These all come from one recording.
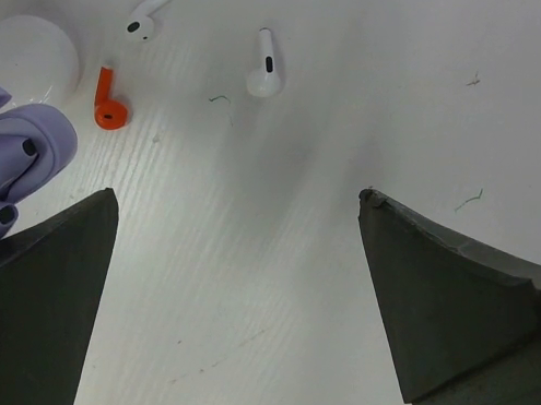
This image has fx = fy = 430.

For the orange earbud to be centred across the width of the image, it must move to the right.
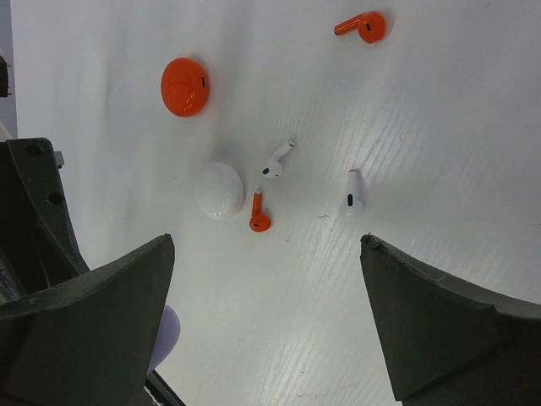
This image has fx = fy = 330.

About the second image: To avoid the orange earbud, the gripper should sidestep left.
